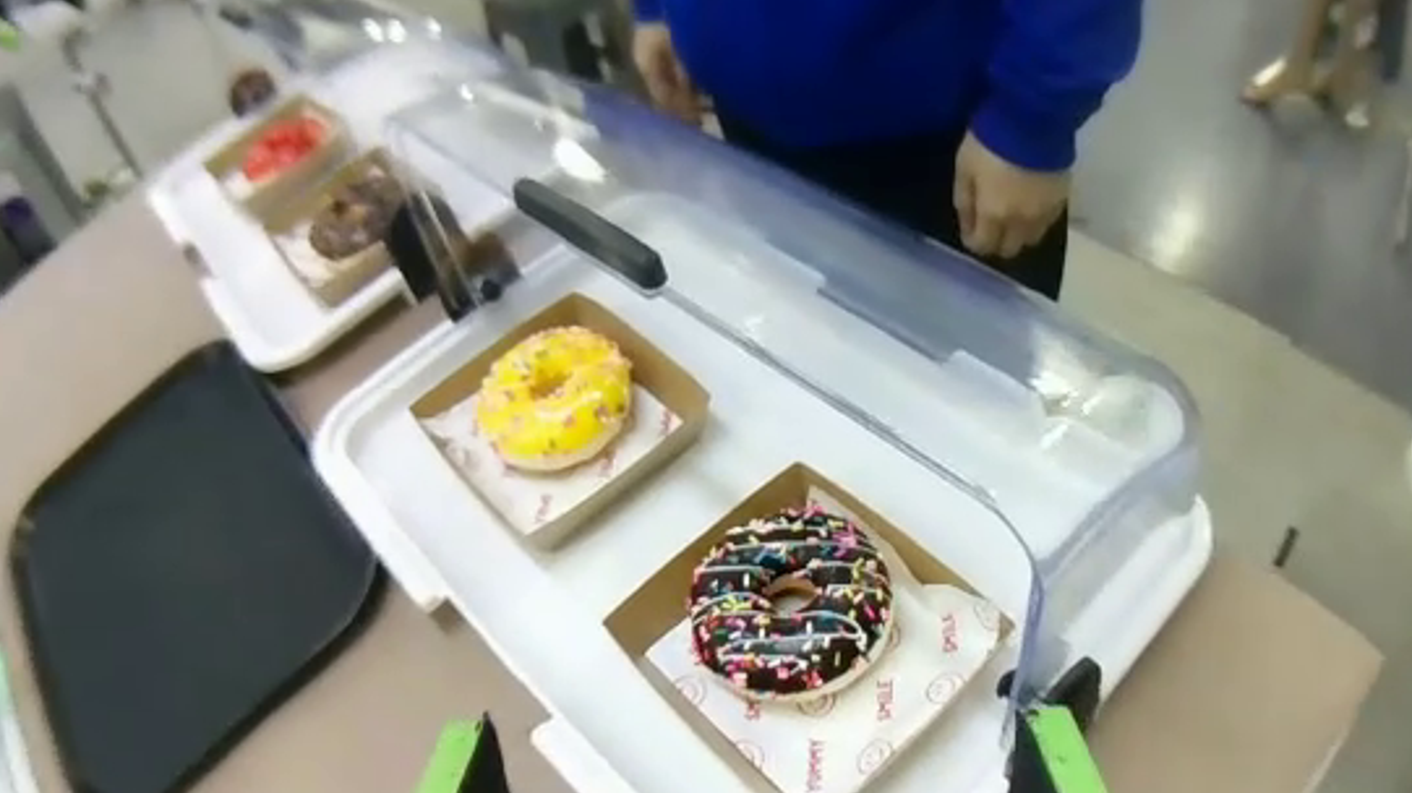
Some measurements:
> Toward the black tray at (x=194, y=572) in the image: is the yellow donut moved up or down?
Down
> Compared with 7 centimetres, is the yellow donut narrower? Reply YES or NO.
NO
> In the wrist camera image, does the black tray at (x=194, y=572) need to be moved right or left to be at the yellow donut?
Right
